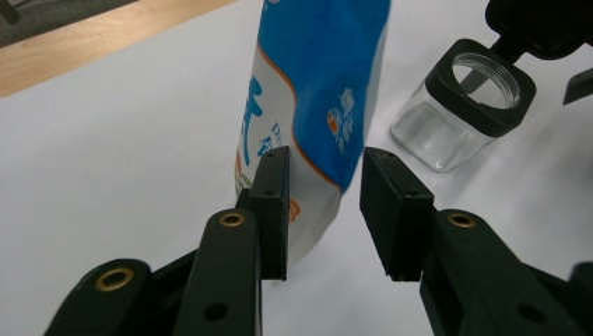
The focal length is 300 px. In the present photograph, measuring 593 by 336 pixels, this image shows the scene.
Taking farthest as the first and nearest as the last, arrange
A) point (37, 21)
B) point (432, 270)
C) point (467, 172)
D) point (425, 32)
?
point (37, 21) → point (425, 32) → point (467, 172) → point (432, 270)

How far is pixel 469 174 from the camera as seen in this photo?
11.39 inches

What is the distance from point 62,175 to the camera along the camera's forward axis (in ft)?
0.71

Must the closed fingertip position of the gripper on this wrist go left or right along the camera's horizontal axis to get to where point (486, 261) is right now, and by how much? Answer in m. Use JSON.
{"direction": "right", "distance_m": 0.028}

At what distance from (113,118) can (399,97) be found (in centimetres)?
27.0

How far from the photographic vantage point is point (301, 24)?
0.09m

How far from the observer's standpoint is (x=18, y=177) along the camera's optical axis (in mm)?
212

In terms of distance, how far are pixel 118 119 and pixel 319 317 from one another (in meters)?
0.22

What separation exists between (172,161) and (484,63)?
0.27 metres

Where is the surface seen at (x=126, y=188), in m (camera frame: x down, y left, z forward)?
(0.015, 0.125, 0.223)

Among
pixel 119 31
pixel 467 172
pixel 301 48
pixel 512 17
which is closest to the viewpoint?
pixel 301 48

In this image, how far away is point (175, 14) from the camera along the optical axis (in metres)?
0.35

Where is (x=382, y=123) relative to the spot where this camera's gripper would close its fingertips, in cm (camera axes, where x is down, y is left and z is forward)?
(-4.6, -7.5, 18.7)

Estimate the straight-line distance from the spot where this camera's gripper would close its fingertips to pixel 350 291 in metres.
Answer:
0.14

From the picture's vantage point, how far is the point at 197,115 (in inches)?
10.39

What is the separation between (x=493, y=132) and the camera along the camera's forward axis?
8.54 inches

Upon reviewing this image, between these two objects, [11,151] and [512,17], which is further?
[512,17]

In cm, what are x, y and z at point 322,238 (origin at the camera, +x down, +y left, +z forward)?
(5.4, -2.0, 23.2)

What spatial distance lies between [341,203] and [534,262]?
17.4cm

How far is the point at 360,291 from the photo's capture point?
0.22 m

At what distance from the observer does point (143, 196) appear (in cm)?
22.2

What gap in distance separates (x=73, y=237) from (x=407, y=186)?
8.61 inches

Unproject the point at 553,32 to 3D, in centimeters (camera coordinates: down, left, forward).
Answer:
(-10.4, -19.6, 23.1)

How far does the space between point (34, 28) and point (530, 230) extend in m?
1.57

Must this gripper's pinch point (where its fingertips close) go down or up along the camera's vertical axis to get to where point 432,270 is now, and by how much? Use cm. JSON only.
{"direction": "down", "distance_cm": 2.4}

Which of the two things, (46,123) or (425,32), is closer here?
(46,123)

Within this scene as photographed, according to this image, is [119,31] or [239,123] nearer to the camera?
[239,123]
